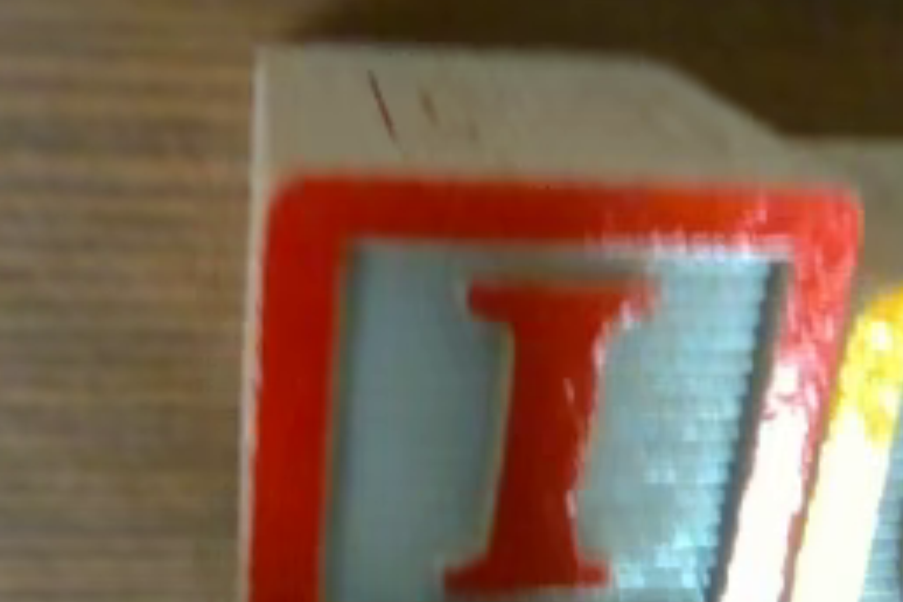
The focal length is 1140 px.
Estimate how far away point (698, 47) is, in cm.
8.4
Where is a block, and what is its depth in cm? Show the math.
Position in the image: (551, 281)
Edge pixels: (250, 362), (823, 383)
Size in the image = √((823 - 250)² + (383 - 362)²) = 573 px
Real size ≈ 2.9 cm
Distance = focal length · real size / size in the image = 1140 · 2.9 / 573 = 5.8 cm
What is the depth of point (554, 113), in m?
0.066
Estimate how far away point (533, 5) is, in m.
0.081
